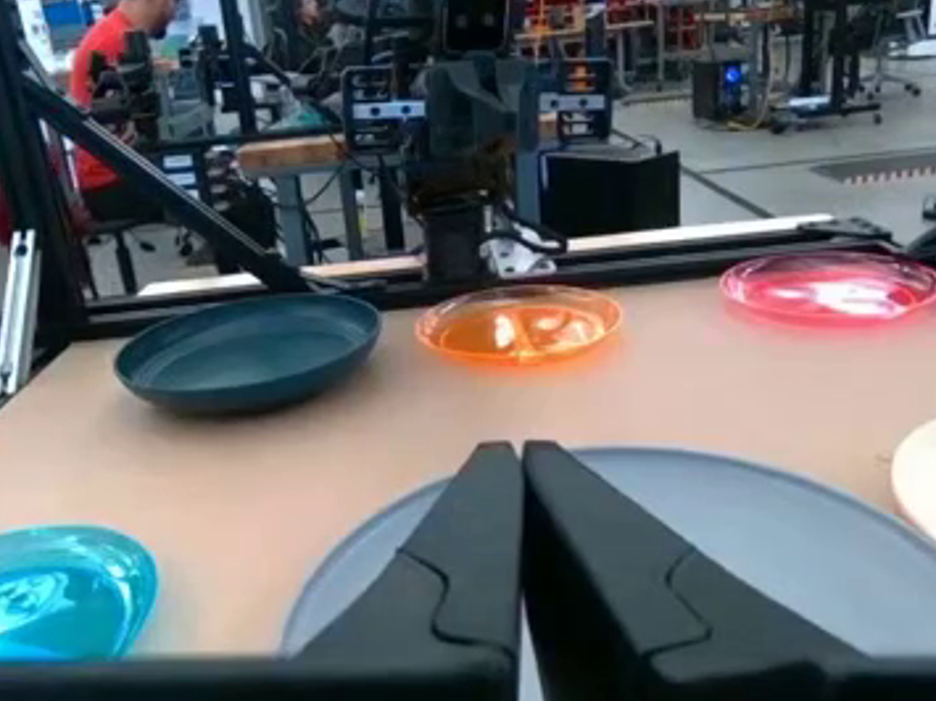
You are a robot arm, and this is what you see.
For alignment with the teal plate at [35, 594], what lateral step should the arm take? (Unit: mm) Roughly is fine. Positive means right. -202
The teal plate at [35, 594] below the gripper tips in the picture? yes
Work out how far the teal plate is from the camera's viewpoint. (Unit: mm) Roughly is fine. 405
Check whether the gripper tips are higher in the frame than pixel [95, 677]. yes
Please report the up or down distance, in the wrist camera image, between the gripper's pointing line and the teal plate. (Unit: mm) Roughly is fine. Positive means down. 192
